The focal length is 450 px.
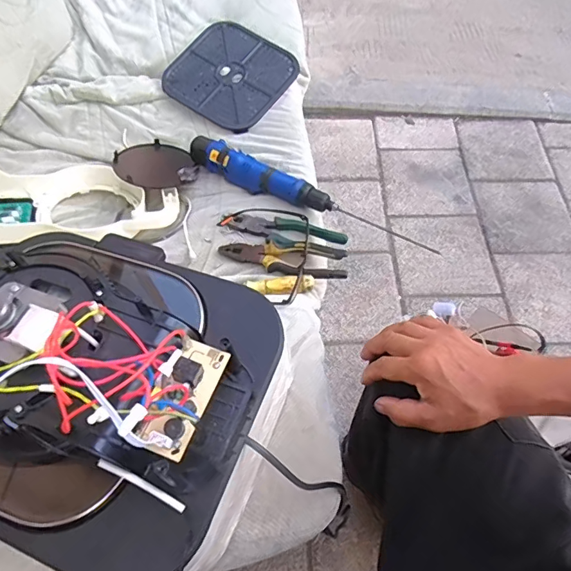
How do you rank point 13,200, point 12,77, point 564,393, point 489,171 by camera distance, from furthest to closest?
point 489,171 → point 12,77 → point 13,200 → point 564,393

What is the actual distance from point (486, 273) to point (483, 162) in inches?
14.58

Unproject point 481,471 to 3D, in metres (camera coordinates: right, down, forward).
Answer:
(0.201, 0.191, 0.461)

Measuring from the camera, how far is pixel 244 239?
0.714 metres

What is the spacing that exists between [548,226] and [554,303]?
0.234 metres

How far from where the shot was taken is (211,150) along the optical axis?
75.7cm

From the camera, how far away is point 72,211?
2.434 ft

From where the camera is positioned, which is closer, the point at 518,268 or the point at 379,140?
the point at 518,268

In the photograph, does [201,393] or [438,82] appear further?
[438,82]

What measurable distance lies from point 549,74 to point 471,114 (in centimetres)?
32.8

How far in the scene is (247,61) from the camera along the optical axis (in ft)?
2.849

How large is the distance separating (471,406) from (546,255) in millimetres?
858

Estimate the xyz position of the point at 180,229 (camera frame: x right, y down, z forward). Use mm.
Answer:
(-171, -91, 731)

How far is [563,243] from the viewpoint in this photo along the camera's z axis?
1149mm

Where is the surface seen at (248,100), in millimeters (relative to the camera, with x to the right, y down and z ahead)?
(-69, -346, 841)

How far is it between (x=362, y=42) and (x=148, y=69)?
3.033 feet

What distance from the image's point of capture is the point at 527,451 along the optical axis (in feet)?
1.529

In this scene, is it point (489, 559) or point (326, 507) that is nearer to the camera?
point (489, 559)

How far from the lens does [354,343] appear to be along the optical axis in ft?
3.381

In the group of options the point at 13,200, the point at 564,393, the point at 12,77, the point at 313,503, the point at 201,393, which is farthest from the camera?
the point at 12,77

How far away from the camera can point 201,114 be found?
0.839 m

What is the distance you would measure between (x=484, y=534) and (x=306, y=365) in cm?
24.9

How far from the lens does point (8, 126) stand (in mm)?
816
